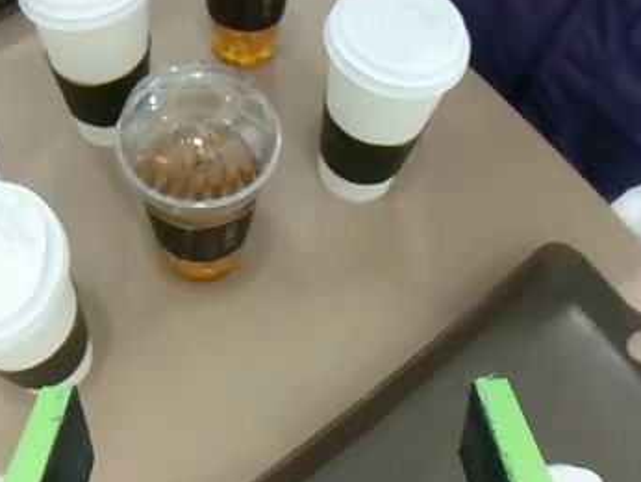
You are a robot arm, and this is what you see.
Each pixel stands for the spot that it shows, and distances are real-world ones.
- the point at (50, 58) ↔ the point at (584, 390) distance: 45.5 centimetres
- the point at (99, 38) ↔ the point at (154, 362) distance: 22.0 centimetres
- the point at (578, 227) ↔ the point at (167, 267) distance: 33.8 centimetres
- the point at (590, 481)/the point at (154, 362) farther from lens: the point at (154, 362)
